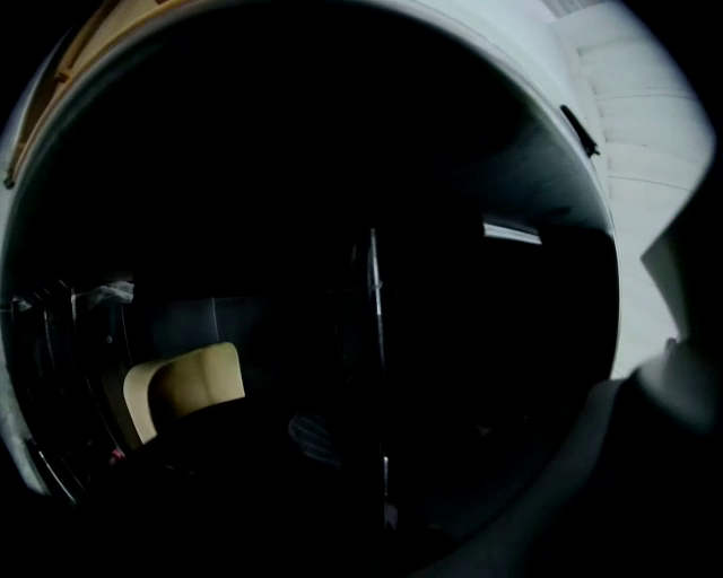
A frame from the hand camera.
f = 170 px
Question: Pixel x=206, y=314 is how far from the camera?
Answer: About 212 mm

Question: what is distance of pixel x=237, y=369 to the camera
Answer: About 212 mm

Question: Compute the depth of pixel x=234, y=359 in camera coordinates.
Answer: About 210 mm

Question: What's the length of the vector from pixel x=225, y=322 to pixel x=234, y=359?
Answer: About 60 mm

